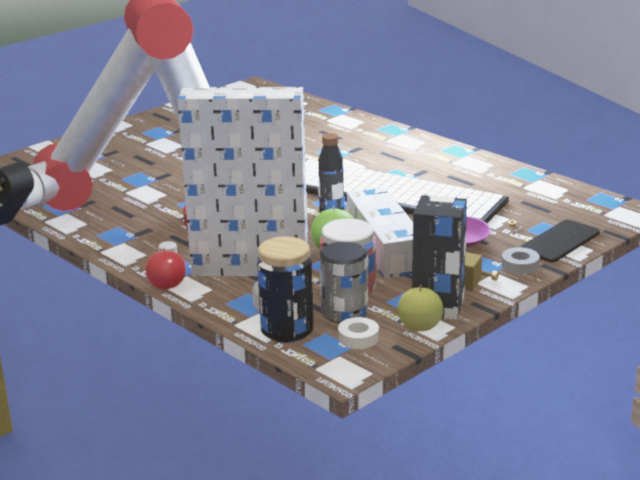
What depth would a depth sensor at the camera report for the phone near <561, 240>? Report lengths in feet. Format: JSON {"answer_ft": 6.8}
Work out how far pixel <281, 316> is from the camera's viewpoint. Report lengths in feet. Format: JSON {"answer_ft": 5.8}
How far would I have to move to get from the jar near <285, 289> to pixel <479, 179> in a straight line? Report lengths in feet. Format: JSON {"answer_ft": 2.4}
what is distance of pixel <360, 263> to the camera
Report lengths in feet. Format: JSON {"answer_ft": 5.9}
Camera distance of the jar near <285, 289>? Report lengths in feet. Format: JSON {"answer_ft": 5.7}
What depth would a depth sensor at the camera report for the box near <385, 229>? Report lengths in feet. Format: JSON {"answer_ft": 6.5}
Is it pixel <586, 49> or pixel <15, 367> that's farther from the camera? Format: JSON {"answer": "pixel <586, 49>"}
